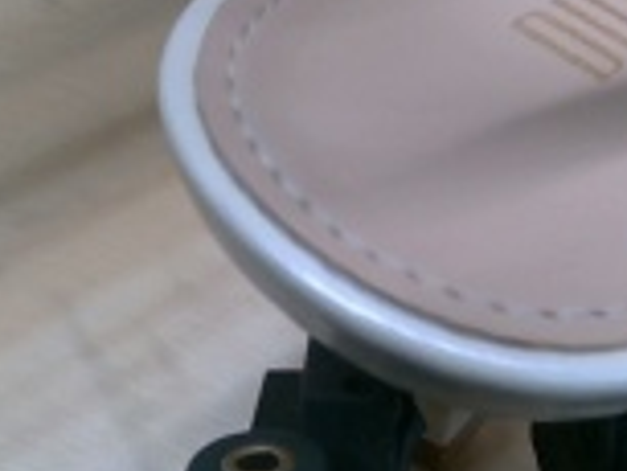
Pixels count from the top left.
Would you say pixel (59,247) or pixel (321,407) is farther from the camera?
Pixel (59,247) is farther.

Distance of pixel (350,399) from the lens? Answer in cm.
I'd estimate 7.5 centimetres.

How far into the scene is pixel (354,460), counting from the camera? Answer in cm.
Approximately 7.4 centimetres.

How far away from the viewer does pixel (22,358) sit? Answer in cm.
Roughly 12.8 centimetres from the viewpoint.

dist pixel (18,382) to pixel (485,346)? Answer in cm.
I get 8.6 centimetres.

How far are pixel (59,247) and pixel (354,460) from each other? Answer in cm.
7.7 centimetres or so.

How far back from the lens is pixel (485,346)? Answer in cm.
The depth is 6.0 centimetres.

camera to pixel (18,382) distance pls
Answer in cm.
Looks like 12.7 centimetres.

